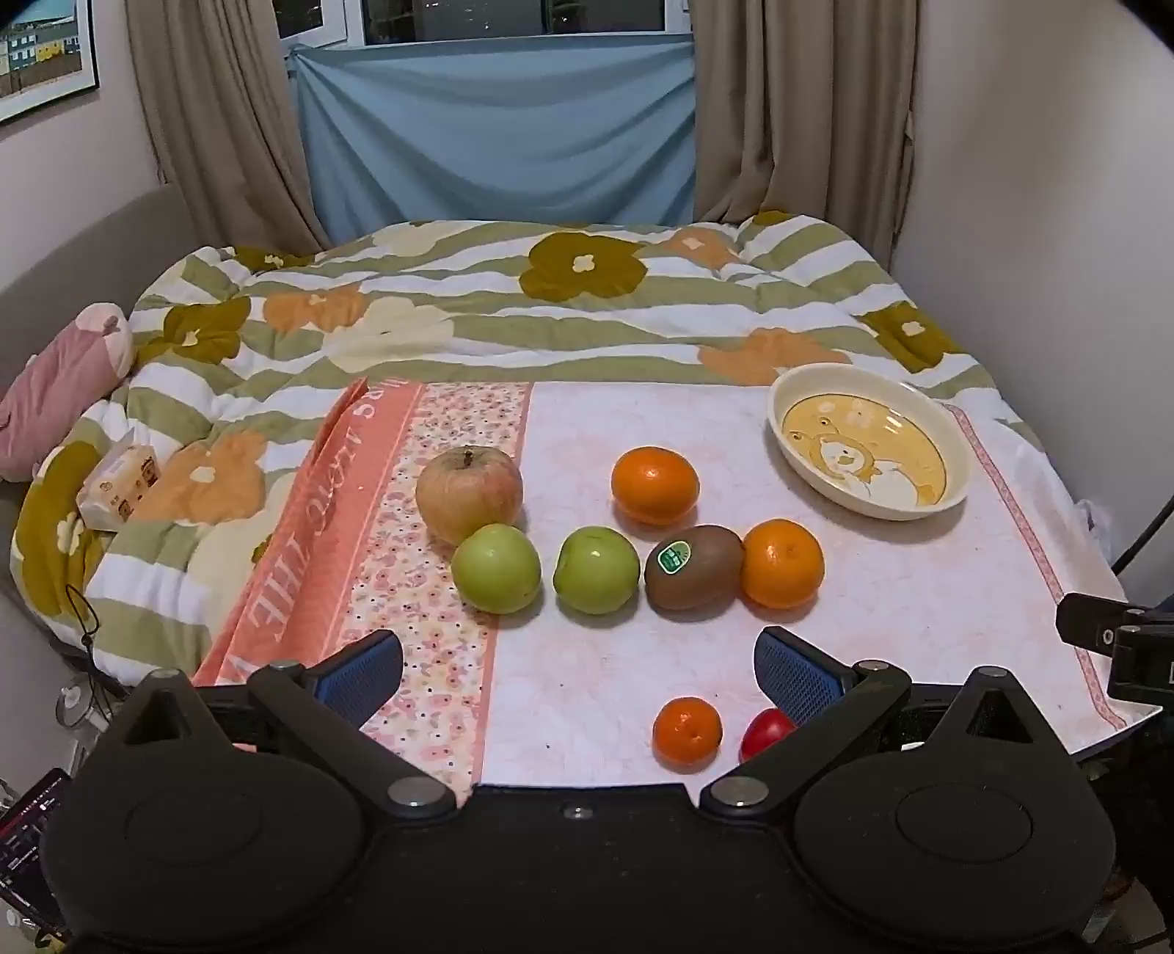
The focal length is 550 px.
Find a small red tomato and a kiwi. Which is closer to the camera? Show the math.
Small red tomato: at (768, 726), depth ≈ 26.5 cm
Kiwi: at (695, 568), depth ≈ 32.0 cm
Compare the depths: 26.5 < 32.0
Closer: small red tomato
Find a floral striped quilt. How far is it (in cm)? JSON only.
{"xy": [250, 343], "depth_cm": 91.6}
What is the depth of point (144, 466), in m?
0.66
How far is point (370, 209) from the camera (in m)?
1.41
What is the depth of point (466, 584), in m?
0.32
